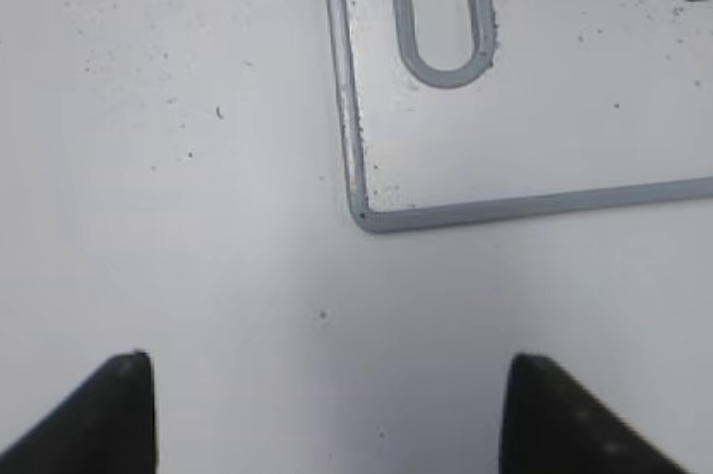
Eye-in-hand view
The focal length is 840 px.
Tell me the distance from the camera to the board located at 585,86. Roughly is fine.
About 14 inches from the camera.
Is the board located at 585,86 left or right of the robot hand?
The answer is right.
